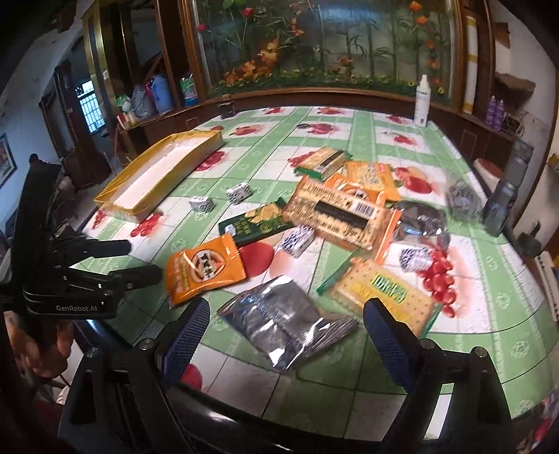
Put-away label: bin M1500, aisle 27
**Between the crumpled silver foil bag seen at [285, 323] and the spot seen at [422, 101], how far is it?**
67.9 cm

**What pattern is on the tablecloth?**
green and white checks with red fruit

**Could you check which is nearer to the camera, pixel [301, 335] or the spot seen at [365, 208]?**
pixel [301, 335]

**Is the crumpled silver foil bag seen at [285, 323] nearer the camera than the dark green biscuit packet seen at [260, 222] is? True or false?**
true

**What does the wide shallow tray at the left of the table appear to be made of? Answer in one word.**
cardboard

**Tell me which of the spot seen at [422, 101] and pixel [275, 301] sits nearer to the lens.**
pixel [275, 301]

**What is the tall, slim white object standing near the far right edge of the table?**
a bottle

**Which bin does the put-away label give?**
M1500

